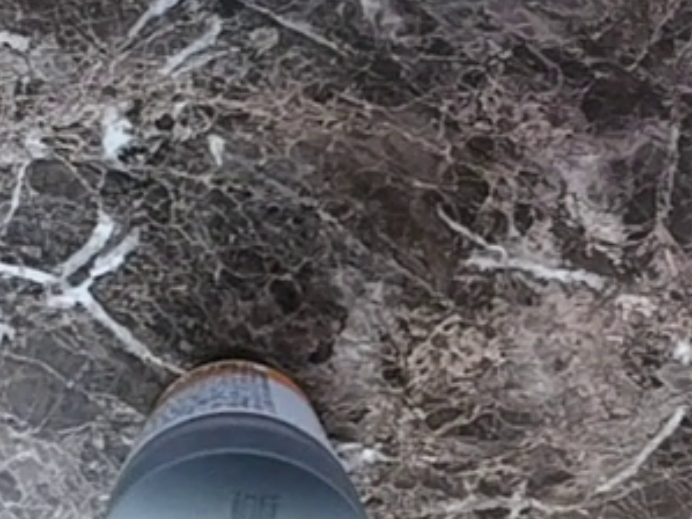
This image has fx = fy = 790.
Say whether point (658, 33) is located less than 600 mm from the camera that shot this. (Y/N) Y
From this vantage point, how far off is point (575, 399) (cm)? Roughly 25 cm
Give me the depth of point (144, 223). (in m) Roughly 0.23 m
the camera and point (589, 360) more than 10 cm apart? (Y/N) Y
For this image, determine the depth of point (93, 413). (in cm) Roughly 23 cm
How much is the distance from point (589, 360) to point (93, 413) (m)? Roughly 0.16 m
